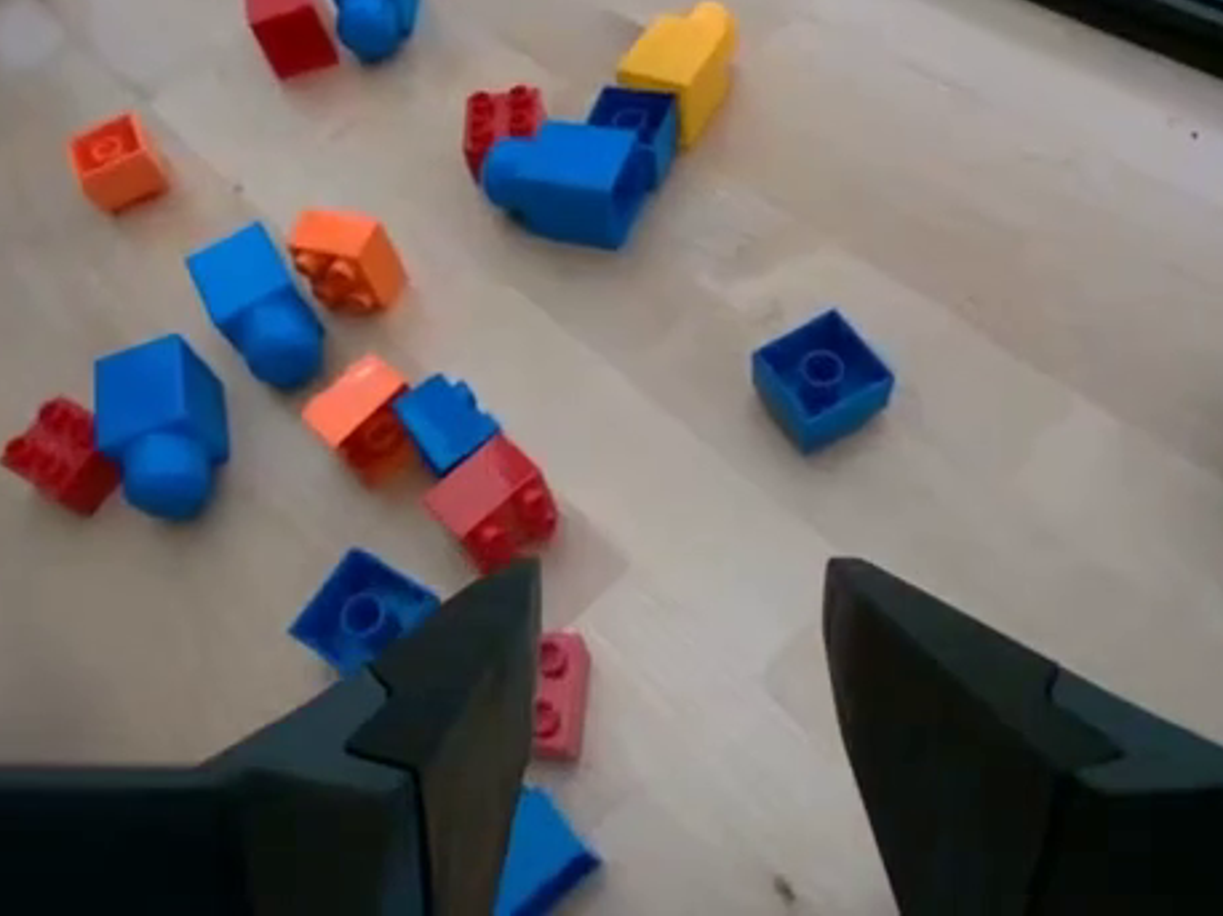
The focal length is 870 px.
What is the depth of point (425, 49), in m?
0.416
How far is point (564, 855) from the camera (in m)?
0.202
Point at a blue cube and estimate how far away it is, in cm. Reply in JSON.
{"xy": [818, 369], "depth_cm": 27.5}
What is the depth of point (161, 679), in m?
0.273
